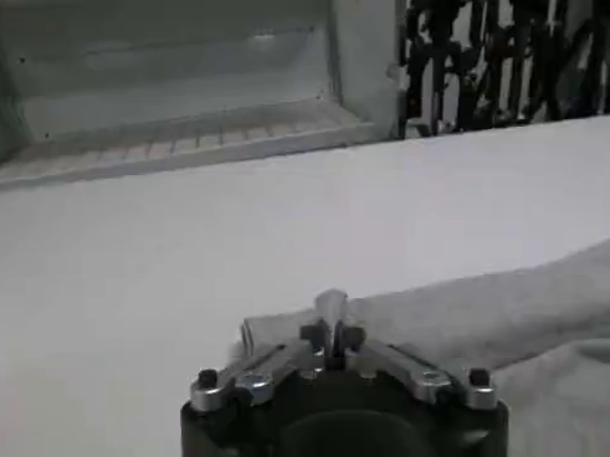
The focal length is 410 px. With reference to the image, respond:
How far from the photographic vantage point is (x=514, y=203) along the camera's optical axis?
400mm

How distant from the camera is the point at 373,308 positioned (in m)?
0.272

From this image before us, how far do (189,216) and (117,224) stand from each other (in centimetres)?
7.6

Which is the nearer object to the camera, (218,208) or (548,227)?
(548,227)

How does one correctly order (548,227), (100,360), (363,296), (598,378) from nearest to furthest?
1. (598,378)
2. (100,360)
3. (363,296)
4. (548,227)

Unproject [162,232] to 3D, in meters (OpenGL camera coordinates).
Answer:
(-0.142, -0.004, -0.407)

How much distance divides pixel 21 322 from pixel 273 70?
108.3 cm

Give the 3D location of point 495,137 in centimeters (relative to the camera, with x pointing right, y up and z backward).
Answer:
(27.9, 13.4, -60.1)

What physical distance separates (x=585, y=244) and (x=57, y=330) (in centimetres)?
39.8

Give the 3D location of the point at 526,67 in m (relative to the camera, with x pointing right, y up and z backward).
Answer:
(0.674, 0.491, -1.248)

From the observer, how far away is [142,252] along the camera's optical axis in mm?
373

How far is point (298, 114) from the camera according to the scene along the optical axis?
3.725ft

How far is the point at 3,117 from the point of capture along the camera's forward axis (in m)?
1.085

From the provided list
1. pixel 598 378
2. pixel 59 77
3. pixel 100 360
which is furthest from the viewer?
pixel 59 77

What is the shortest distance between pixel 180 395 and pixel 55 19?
1.199 meters

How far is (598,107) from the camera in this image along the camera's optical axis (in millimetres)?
1189

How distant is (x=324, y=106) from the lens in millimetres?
1195

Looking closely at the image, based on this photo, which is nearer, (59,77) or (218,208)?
(218,208)

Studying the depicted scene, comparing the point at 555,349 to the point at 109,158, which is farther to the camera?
the point at 109,158

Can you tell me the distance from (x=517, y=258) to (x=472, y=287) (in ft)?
0.198

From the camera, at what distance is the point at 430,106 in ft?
3.705

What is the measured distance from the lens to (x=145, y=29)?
3.648 ft

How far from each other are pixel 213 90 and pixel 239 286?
1.028 meters
